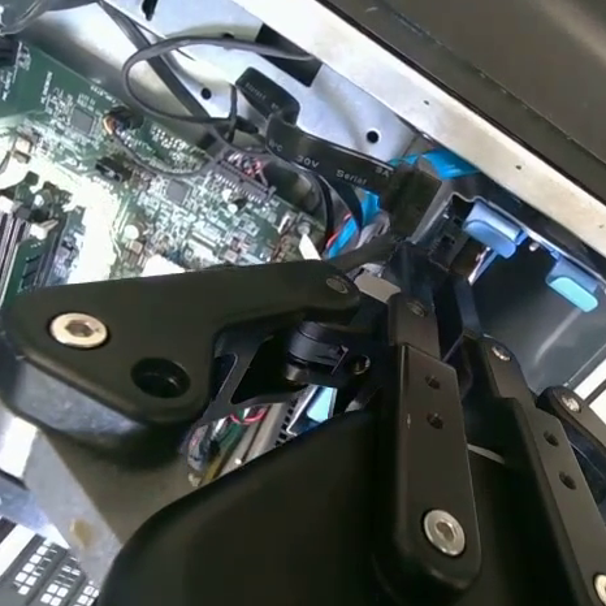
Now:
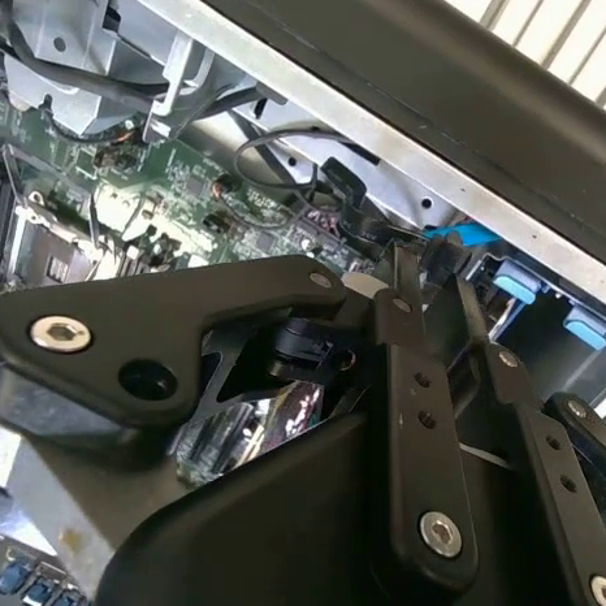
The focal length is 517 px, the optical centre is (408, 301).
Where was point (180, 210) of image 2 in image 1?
[64, 151]
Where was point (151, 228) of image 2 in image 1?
[31, 175]
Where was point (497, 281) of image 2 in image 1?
[467, 228]
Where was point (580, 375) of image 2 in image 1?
[557, 339]
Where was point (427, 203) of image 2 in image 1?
[373, 137]
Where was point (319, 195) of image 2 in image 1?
[240, 135]
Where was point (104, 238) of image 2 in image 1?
out of view
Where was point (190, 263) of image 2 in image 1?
[84, 219]
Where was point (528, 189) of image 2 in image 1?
[514, 102]
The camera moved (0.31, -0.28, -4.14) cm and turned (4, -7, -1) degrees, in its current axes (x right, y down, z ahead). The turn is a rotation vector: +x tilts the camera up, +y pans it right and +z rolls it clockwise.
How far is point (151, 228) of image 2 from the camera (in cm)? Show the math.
In image 1: (31, 175)
Lens distortion: too large to triangulate
Depth ~ 36.2 cm
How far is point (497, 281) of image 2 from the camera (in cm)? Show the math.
In image 1: (467, 228)
Lens distortion: small
With the camera's turn undone = (467, 228) rotated by (-4, 7, 1) degrees = (533, 265)
Parallax in x = 533 - 497 = 36 px
Pixels from centre = 533 - 408 = 125 px
Depth = (focal length * move right - pixels from centre * move ahead) / parallax = (517 * 0.31 - 125 * (-4.14)) / 36 = (160.27 - (-517.5)) / 36 = 677.77 / 36 = 18.8 cm
